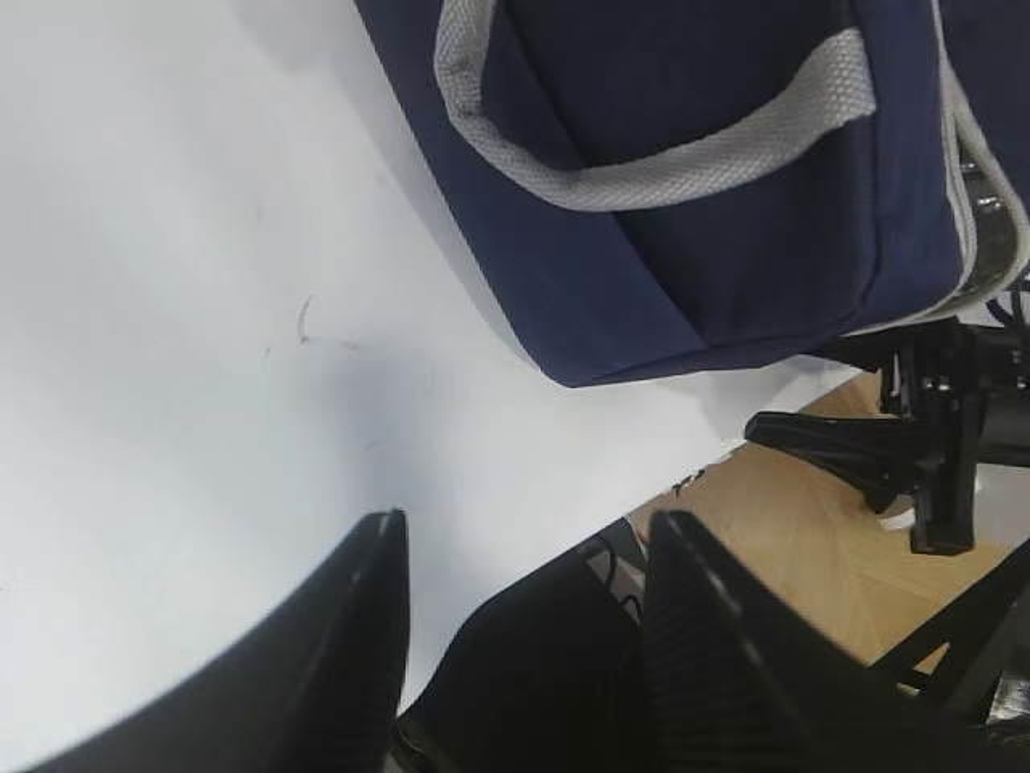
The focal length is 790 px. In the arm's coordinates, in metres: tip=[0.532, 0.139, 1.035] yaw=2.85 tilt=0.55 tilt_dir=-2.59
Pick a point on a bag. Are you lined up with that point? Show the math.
Bag: at (688, 186)
Going straight down, the gripper lands at: (312, 444)
Offset right in the picture ≈ 0.084 m
Offset up in the picture ≈ 0.086 m
Picture right, in the arm's axes = (cos(yaw), sin(yaw)) = (cos(2.85), sin(2.85)) = (-0.958, 0.287)
Picture up, in the arm's axes = (-sin(yaw), cos(yaw)) = (-0.287, -0.958)
Move = offset right * picture right + offset up * picture up = 0.084 * (-0.958, 0.287) + 0.086 * (-0.287, -0.958) = (-0.105, -0.058) m
Goal = tip + move = (0.532, 0.139) + (-0.105, -0.058) = (0.427, 0.081) m
Length of the move = sqrt((-0.105)^2 + (-0.058)^2) = 0.120 m
Lined up (within 0.02 m)? 0.120 >= 0.02, so no
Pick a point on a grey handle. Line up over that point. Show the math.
Grey handle: at (828, 95)
Going straight down, the gripper lands at: (312, 444)
Offset right in the picture ≈ 0.095 m
Offset up in the picture ≈ 0.098 m
Picture right, in the arm's axes = (cos(yaw), sin(yaw)) = (cos(2.85), sin(2.85)) = (-0.958, 0.287)
Picture up, in the arm's axes = (-sin(yaw), cos(yaw)) = (-0.287, -0.958)
Move = offset right * picture right + offset up * picture up = 0.095 * (-0.958, 0.287) + 0.098 * (-0.287, -0.958) = (-0.119, -0.067) m
Goal = tip + move = (0.532, 0.139) + (-0.119, -0.067) = (0.413, 0.072) m
Length of the move = sqrt((-0.119)^2 + (-0.067)^2) = 0.137 m
Already lined up (within 0.02 m)? 0.137 >= 0.02, so no
